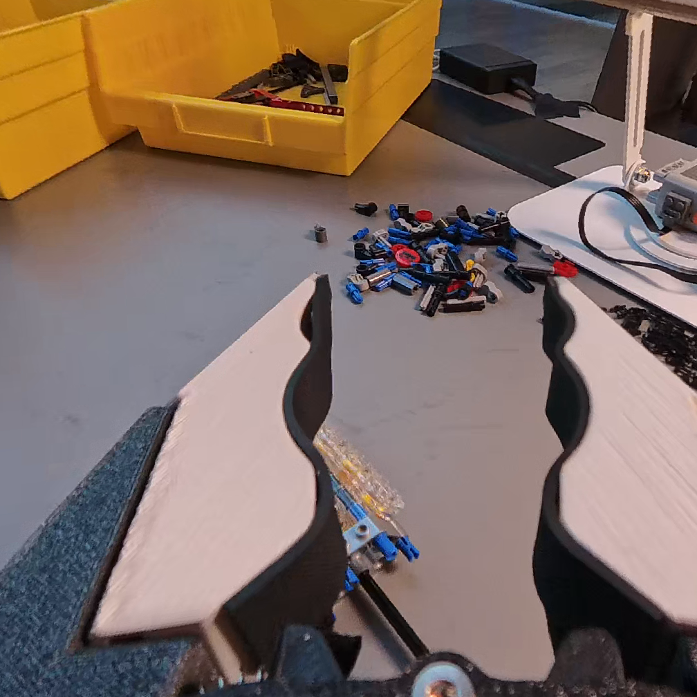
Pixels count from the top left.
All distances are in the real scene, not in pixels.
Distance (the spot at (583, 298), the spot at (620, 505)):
2.3 inches
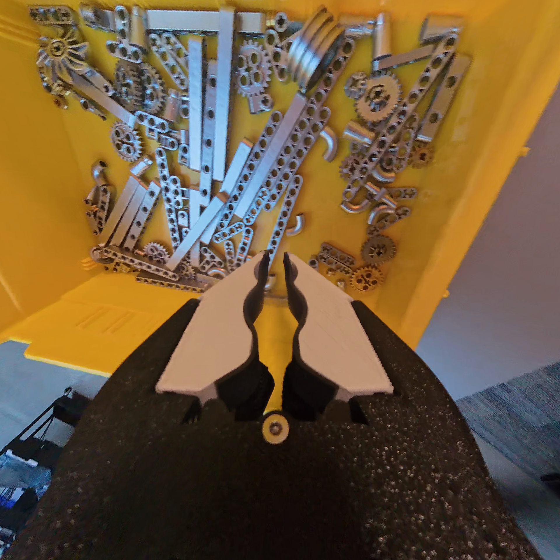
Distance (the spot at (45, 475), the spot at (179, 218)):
89.4 inches
